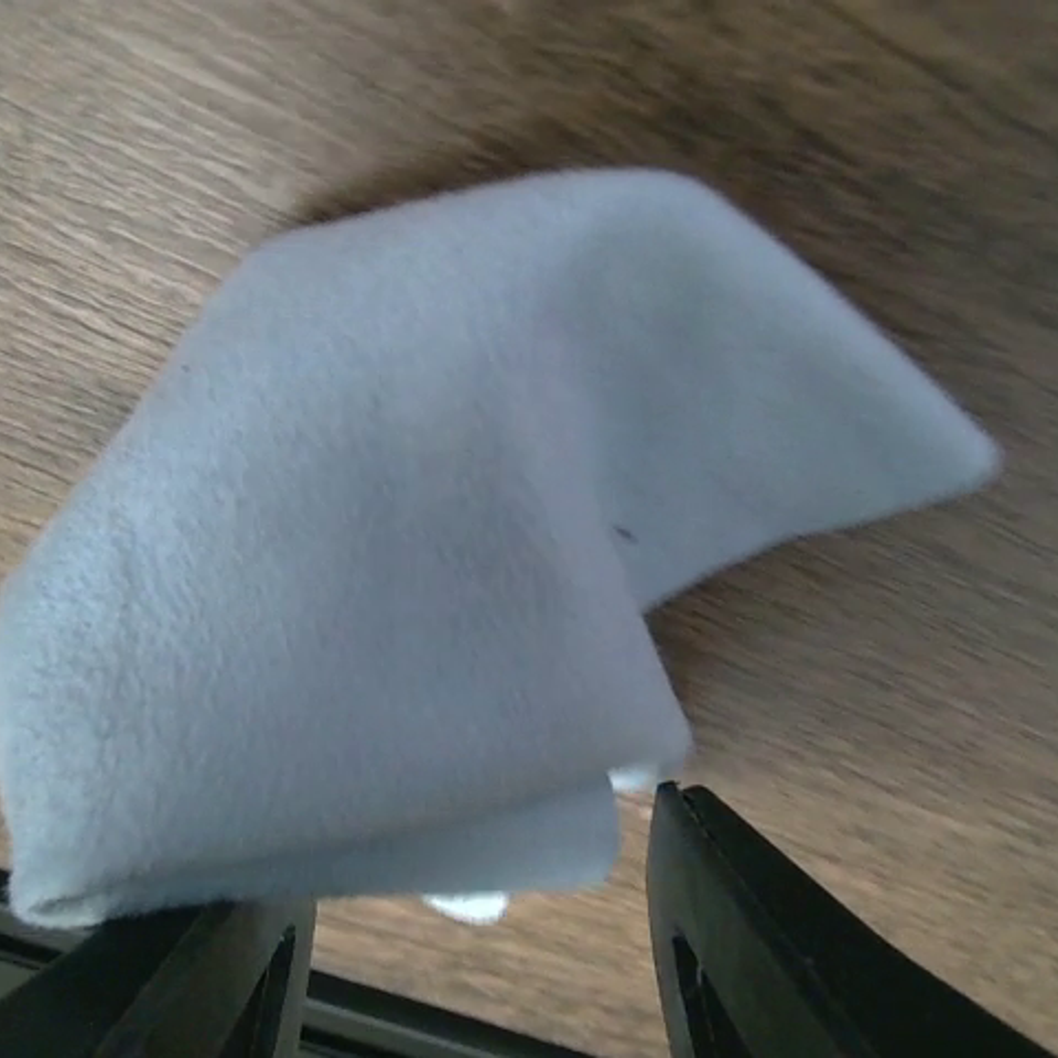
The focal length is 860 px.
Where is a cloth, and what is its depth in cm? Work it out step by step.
Position in the image: (322, 649)
Endpoints: (78, 924), (754, 226)
Size in pixels = √((754 − 78)² + (924 − 226)²) = 972 px
Actual size ≈ 7.4 cm
Distance from the camera = focal length × actual size ÷ size in pixels = 860 × 7.4 ÷ 972 = 6.5 cm
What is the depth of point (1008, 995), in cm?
12.7
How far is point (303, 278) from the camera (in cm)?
6.6
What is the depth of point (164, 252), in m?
0.07
